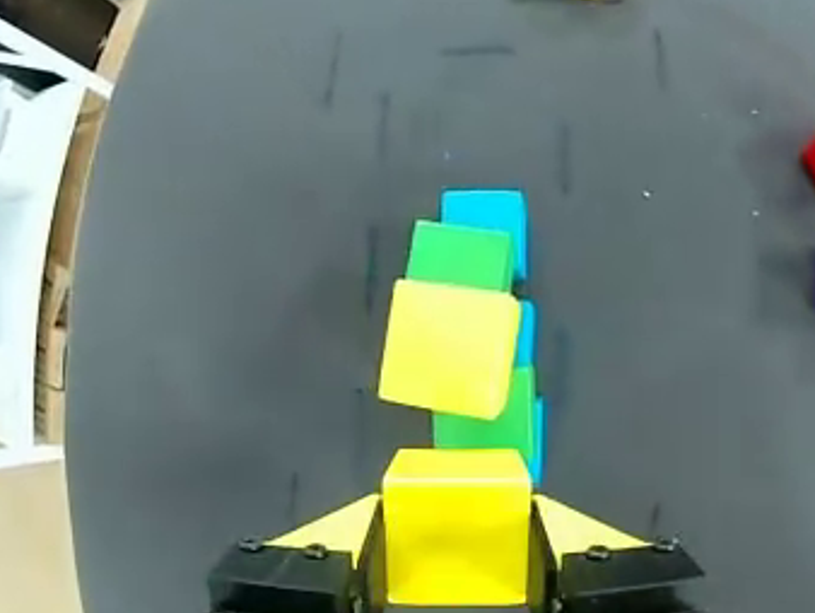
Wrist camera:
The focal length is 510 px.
In reality, the small yellow cube @ x=449, y=346 is 3 cm wide.
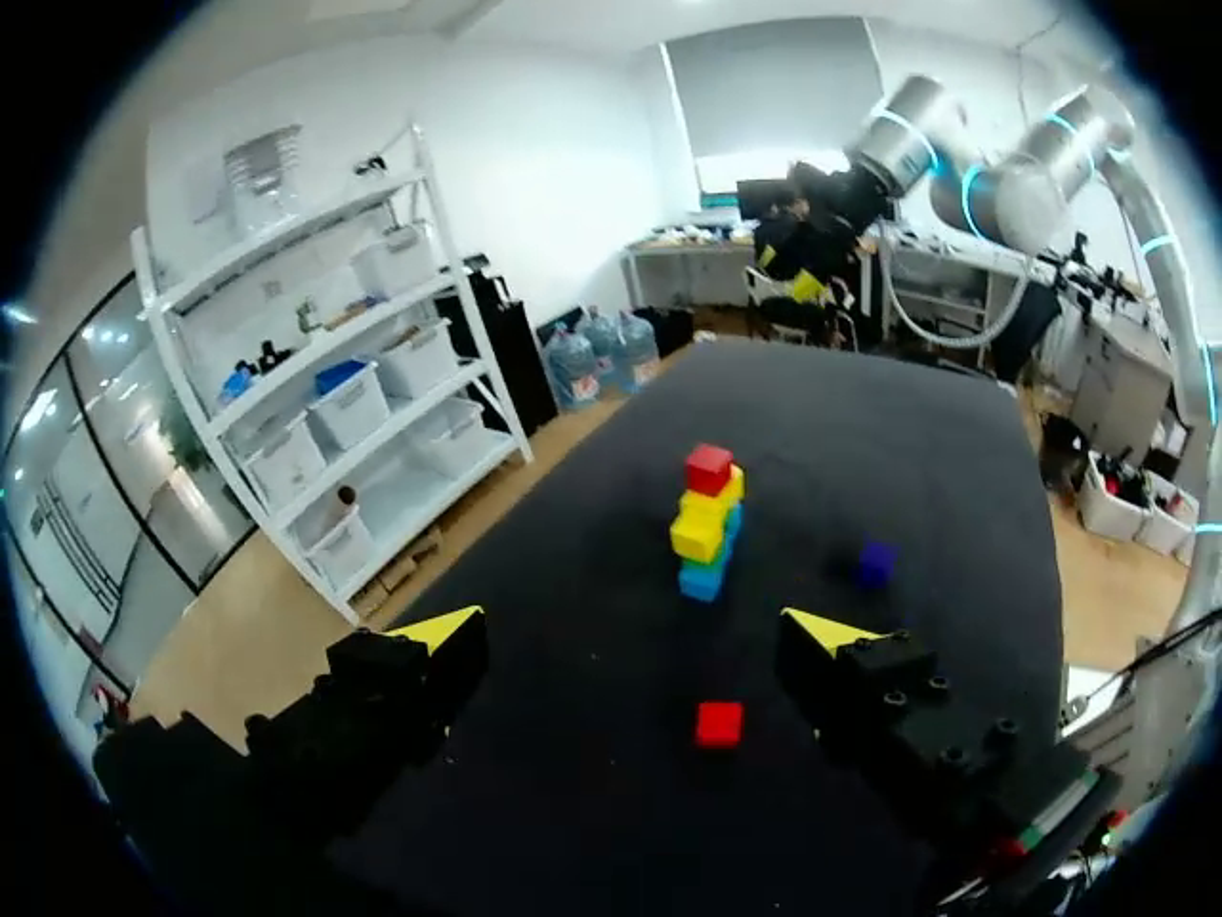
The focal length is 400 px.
In reality, the red cube @ x=711, y=463 is 4 cm wide.
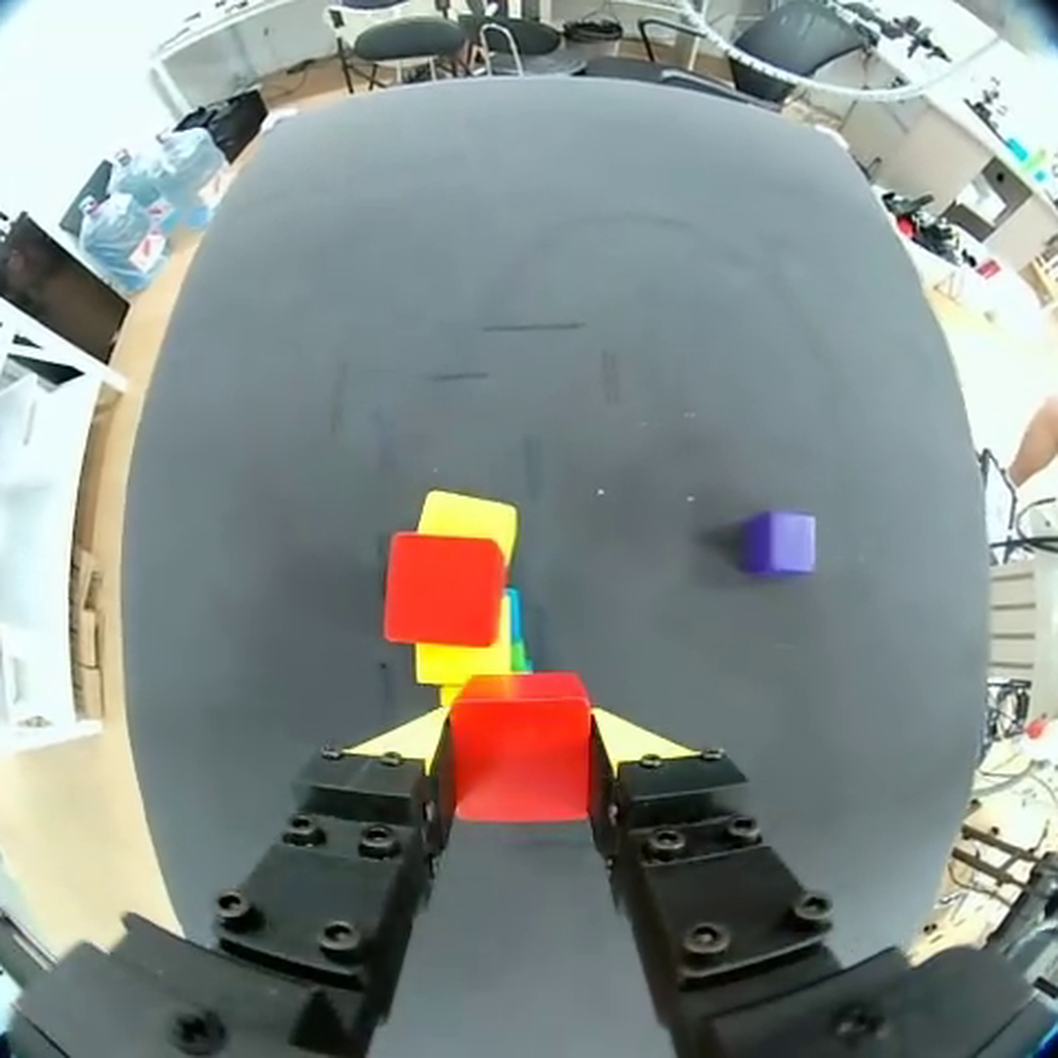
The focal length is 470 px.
In reality, the placed red cube @ x=441, y=578 is 3 cm wide.
